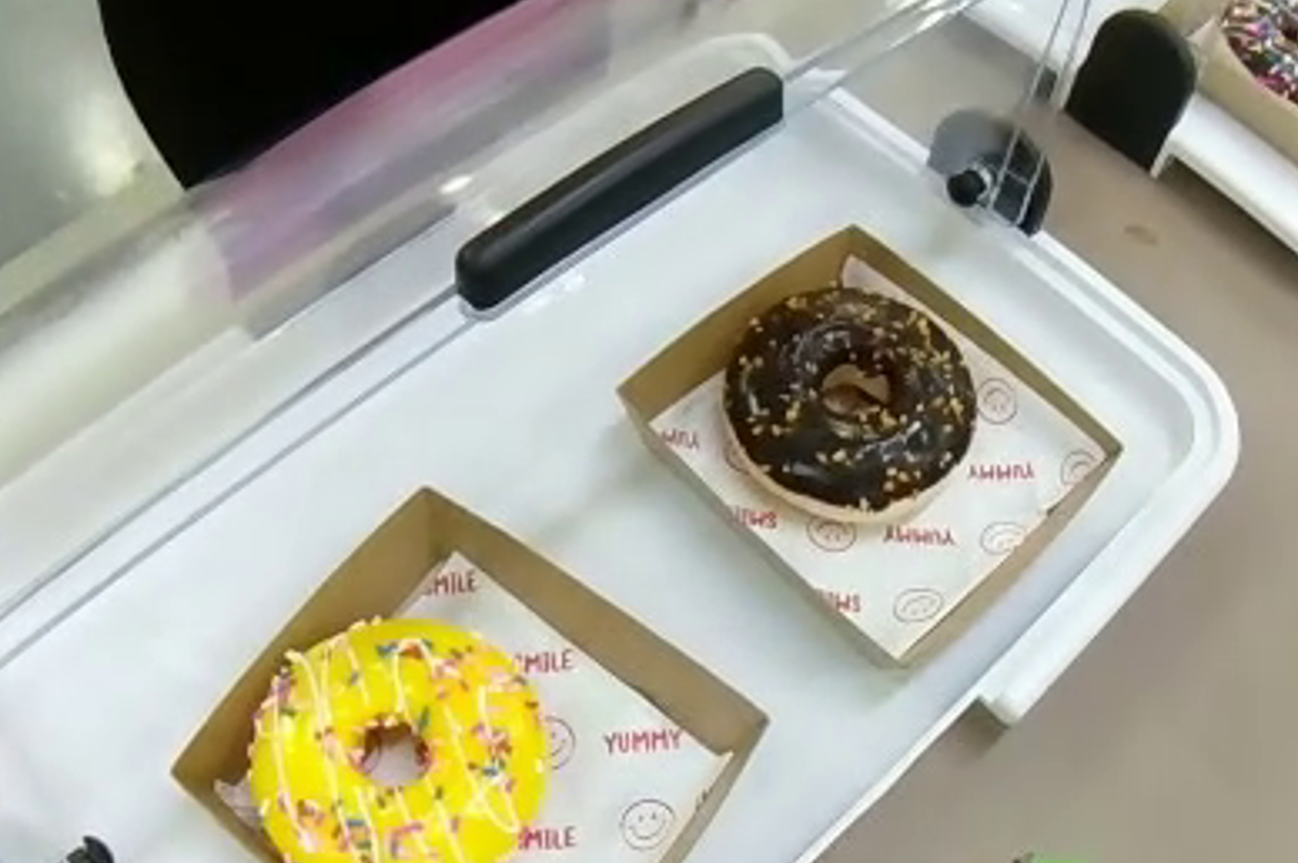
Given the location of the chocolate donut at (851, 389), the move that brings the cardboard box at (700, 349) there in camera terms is 5.5 cm to the right, 1.6 cm down and 1.0 cm back.
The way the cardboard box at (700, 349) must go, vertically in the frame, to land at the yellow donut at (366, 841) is down.
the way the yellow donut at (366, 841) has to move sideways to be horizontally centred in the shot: right.
